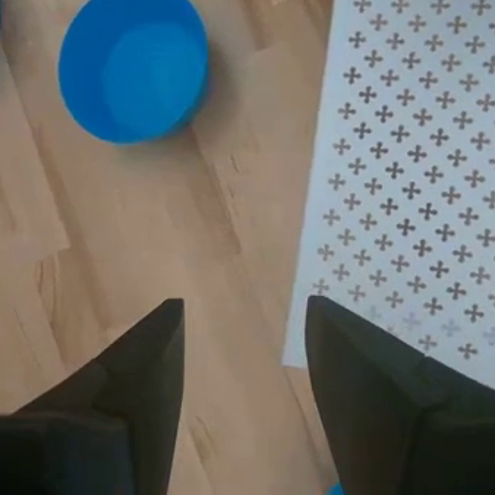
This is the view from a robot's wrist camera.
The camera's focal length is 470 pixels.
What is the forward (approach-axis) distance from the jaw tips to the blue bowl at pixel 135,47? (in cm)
31.9cm
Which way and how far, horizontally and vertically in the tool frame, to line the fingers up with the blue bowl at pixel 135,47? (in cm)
6.7cm left, 6.5cm up
